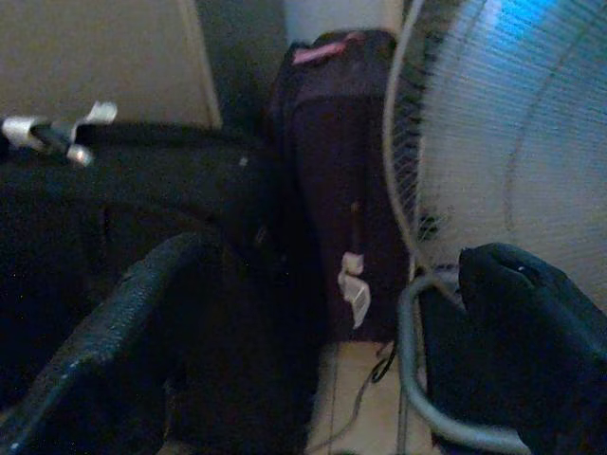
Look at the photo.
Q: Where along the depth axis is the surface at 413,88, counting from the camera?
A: 29.1 cm.
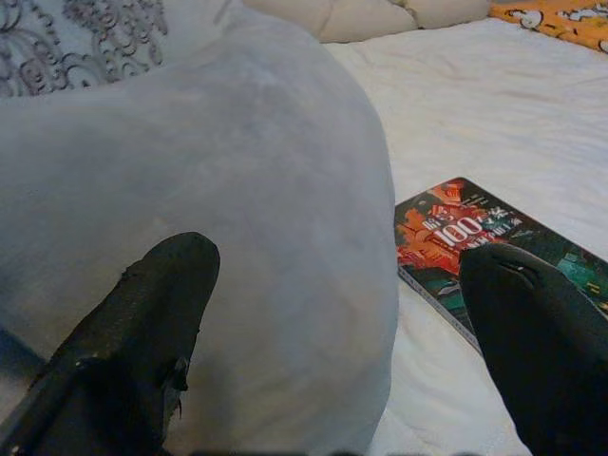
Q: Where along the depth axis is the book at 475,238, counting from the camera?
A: 37.4 cm.
